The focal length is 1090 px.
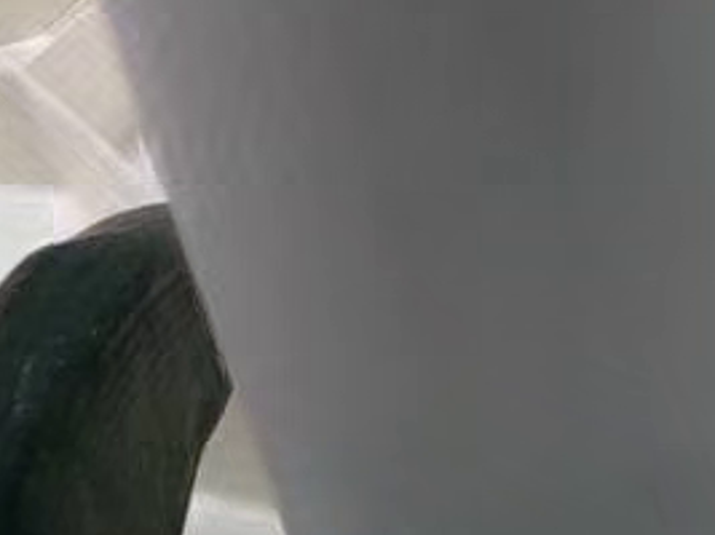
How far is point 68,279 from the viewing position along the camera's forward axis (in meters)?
0.075

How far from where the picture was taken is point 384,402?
5.9cm

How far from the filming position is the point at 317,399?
0.061 metres

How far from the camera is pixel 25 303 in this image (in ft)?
0.240

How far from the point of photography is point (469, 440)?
2.32 inches

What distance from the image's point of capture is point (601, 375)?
0.056 m

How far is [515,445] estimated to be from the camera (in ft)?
0.192

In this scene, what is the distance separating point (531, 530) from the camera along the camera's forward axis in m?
0.061
